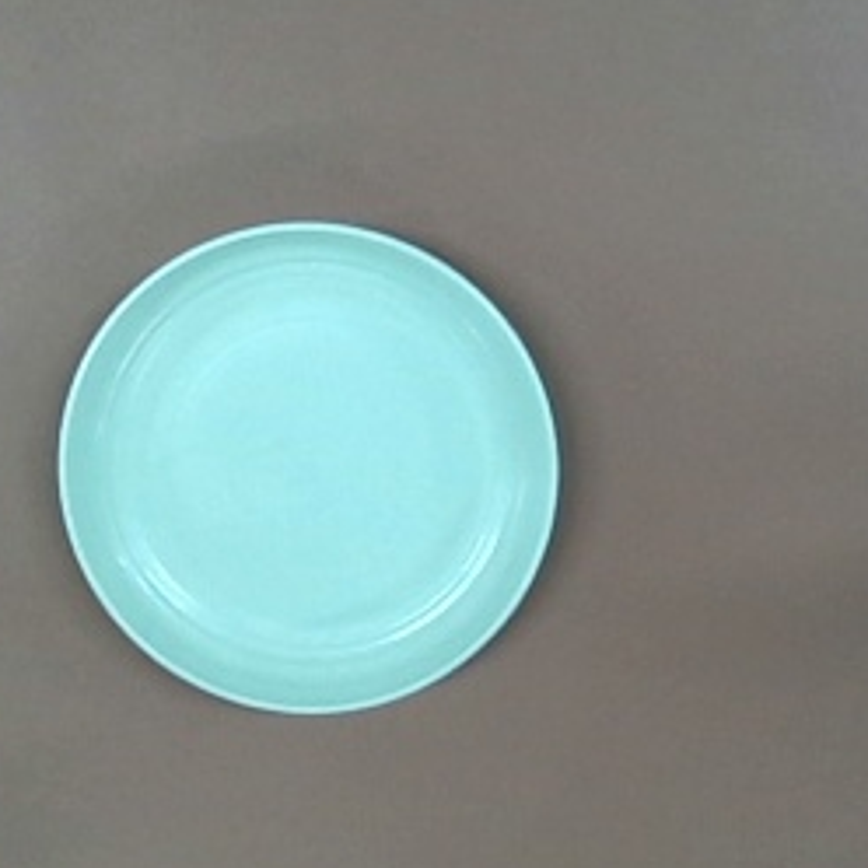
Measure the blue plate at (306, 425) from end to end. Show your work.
Real span ≈ 19.7 cm
Endpoints: (133, 293), (482, 642)
Span in pixels = √((482 − 133)² + (642 − 293)²) = 494 px
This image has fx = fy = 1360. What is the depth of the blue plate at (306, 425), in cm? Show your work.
Distance from the camera = focal length × real span / span in pixels = 1360 × 19.7 / 494 = 54.2 cm
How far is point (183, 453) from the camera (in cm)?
55.8
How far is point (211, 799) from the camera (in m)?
0.59
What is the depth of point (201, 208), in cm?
54.3
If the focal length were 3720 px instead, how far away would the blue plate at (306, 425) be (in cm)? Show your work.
Distance from the camera = focal length × real span / span in pixels = 3720 × 19.7 / 494 = 148.3 cm
